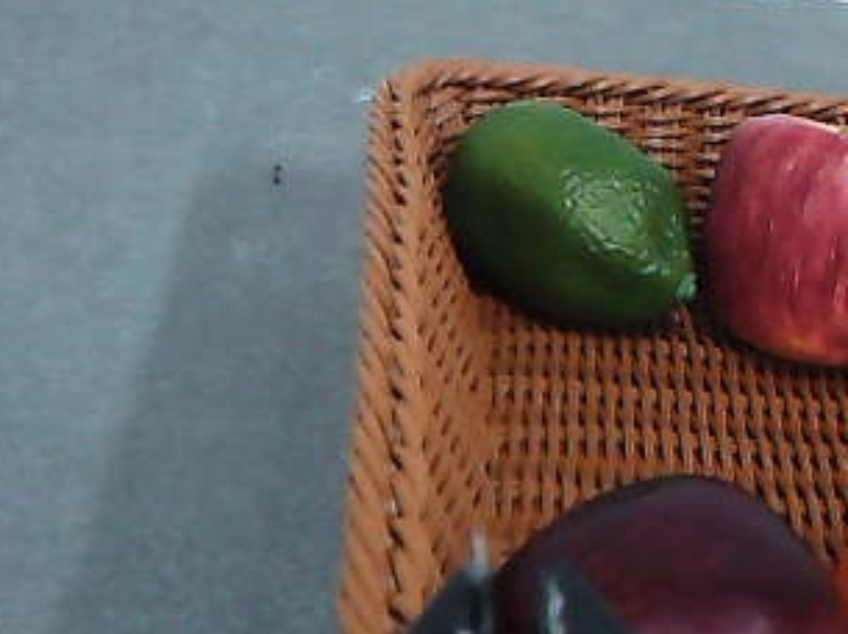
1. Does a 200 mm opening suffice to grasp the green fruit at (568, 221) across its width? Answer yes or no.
yes
